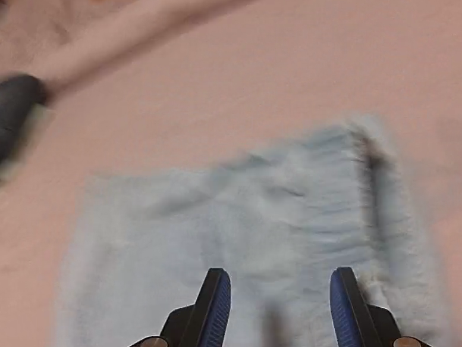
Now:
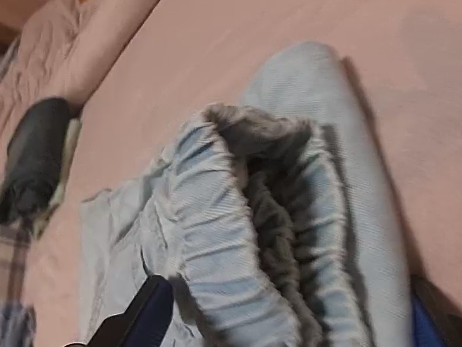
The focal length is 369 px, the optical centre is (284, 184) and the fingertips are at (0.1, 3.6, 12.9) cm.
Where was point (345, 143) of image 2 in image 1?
[406, 187]
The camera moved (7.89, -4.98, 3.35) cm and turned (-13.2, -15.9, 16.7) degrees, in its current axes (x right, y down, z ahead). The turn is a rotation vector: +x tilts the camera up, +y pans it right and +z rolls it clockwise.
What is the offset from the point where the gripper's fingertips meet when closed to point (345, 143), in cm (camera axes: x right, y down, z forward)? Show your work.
In image 1: (406, 187)
Lens distortion: small
With the camera's turn undone = (406, 187) rotated by (13.2, 15.9, -16.7) degrees = (522, 36)
Disparity in x = 522 − 345 = 177 px
Pixels from centre = 522 − 284 = 238 px
Depth = (focal length × move right − pixels from centre × move ahead) / disparity = (369 × 7.89 − 238 × 3.35) / 177 = (2911.41 − 797.3) / 177 = 2114.11 / 177 = 11.9 cm
Right of the camera = (x − centre x) × depth / focal length = (345 − 284) × 11.9 / 369 = 2.0 cm
Down from the camera = (y − centre y) × depth / focal length = (143 − 184) × 11.9 / 369 = -1.3 cm
From the fingertips = (right, down, depth) − fingertips = (2.0, -1.3, 11.9) − (0.1, 3.6, 12.9) = (1.9, -4.9, -1.0) cm
Is that point where the fingertips would close? no
